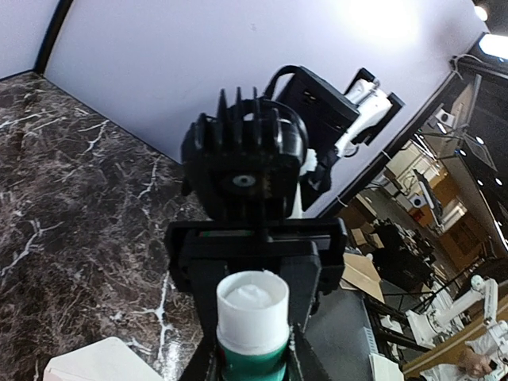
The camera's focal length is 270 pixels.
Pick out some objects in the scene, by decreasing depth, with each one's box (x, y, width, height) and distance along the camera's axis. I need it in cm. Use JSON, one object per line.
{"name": "cardboard box", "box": [351, 194, 26, 29], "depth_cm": 358.1}
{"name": "cardboard box", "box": [351, 229, 33, 26], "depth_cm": 335.1}
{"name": "cardboard box", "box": [341, 253, 43, 50], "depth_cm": 86.2}
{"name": "computer monitor", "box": [414, 169, 29, 57], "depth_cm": 60.8}

